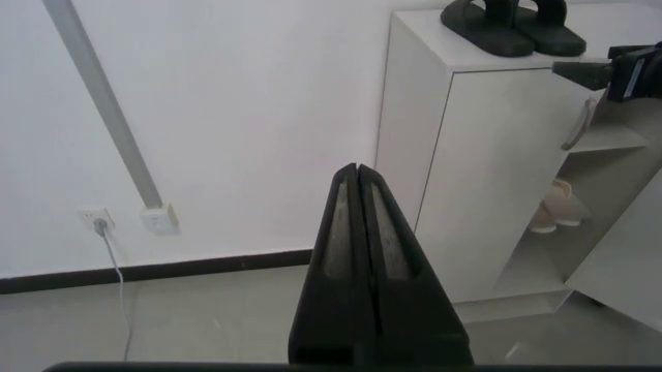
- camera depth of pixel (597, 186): 70.3 cm.
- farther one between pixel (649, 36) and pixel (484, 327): Pixel (484, 327).
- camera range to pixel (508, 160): 48.6 cm.
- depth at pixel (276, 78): 62.5 cm.
